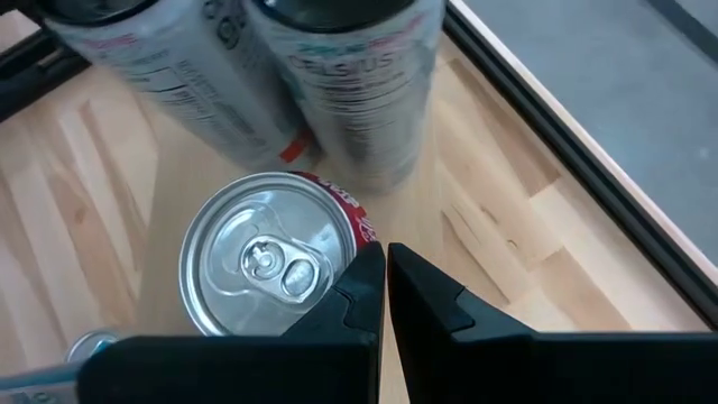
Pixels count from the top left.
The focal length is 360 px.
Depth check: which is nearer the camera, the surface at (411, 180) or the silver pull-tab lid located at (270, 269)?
the silver pull-tab lid located at (270, 269)
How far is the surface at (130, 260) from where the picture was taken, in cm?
40.2 cm
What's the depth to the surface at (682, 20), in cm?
128.8 cm
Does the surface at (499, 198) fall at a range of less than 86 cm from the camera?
yes
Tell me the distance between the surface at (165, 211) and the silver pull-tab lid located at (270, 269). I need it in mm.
166 mm
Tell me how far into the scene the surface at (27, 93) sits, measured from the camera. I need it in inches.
18.0 in
